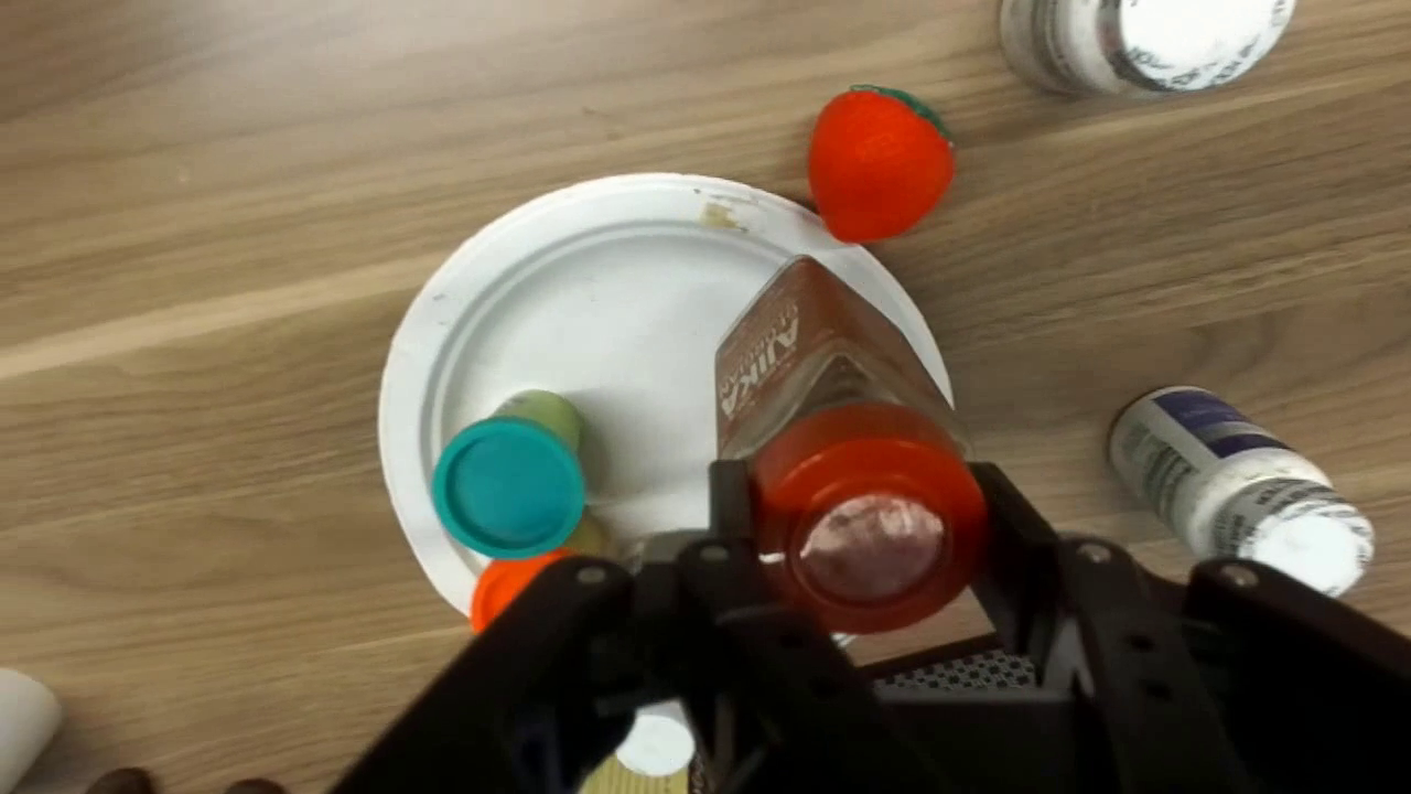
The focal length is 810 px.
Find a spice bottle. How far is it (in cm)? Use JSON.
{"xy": [835, 417], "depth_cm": 15.0}
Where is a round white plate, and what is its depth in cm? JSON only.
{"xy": [580, 304], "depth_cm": 30.3}
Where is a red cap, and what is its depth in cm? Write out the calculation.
Location: (869, 500)
Endpoints: (815, 414), (918, 620)
Apparent size = √((918 - 815)² + (620 - 414)²) = 230 px
True size ≈ 4.2 cm
Depth = focal length · true size / apparent size = 810 · 4.2 / 230 = 14.8 cm
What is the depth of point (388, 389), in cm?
29.9
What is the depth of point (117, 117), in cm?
28.2
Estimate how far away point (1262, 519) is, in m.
0.244
